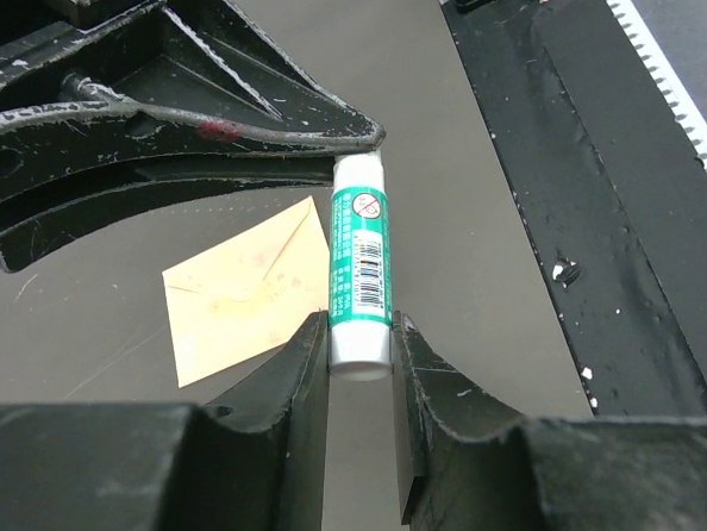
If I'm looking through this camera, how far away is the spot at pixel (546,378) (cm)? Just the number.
29.0
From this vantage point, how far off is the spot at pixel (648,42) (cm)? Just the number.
33.2
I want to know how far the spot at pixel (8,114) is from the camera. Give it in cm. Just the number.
10.1
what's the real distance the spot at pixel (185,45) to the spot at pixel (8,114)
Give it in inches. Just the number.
2.4
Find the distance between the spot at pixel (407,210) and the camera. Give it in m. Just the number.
0.365
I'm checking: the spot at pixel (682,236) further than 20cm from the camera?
Yep
